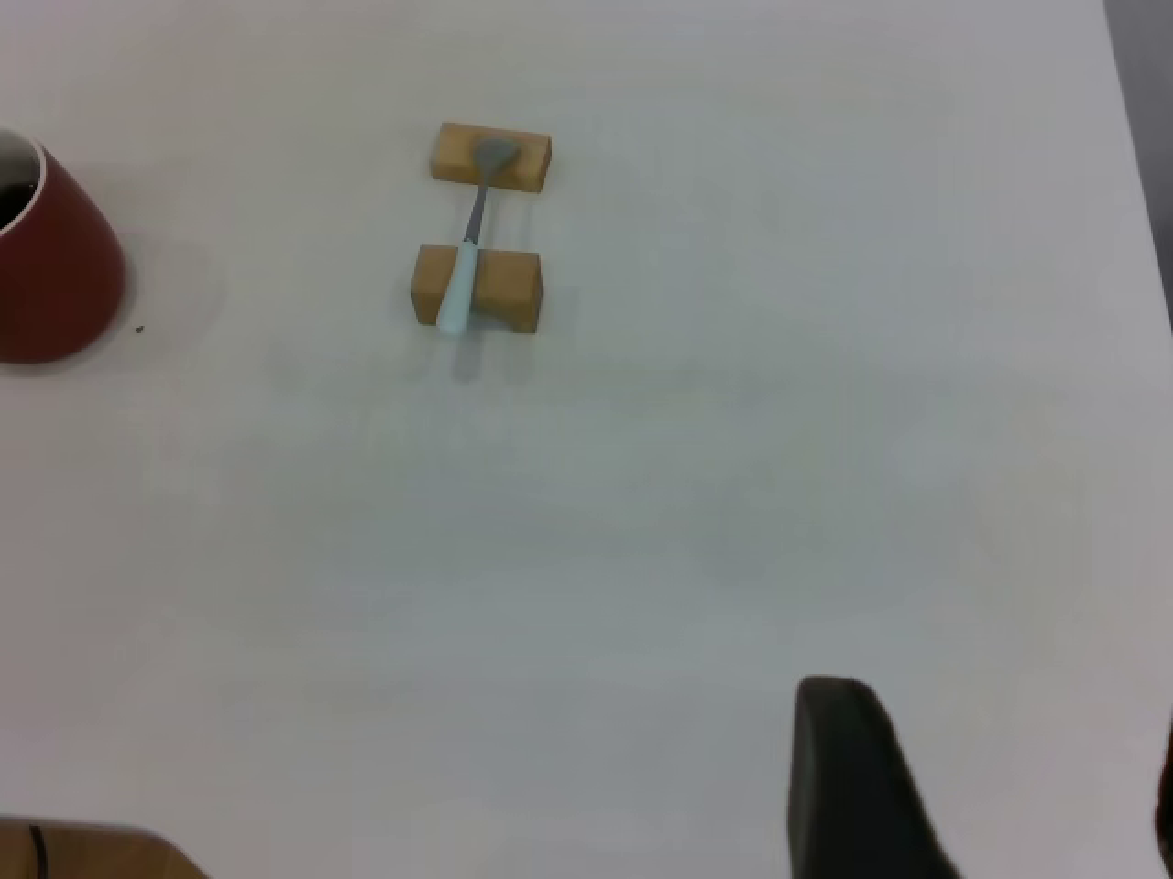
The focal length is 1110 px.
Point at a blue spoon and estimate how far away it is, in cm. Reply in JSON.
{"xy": [462, 266], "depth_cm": 54.5}
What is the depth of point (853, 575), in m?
0.495
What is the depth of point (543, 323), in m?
0.563
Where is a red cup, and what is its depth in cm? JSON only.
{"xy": [46, 257], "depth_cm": 51.8}
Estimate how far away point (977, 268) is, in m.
0.573
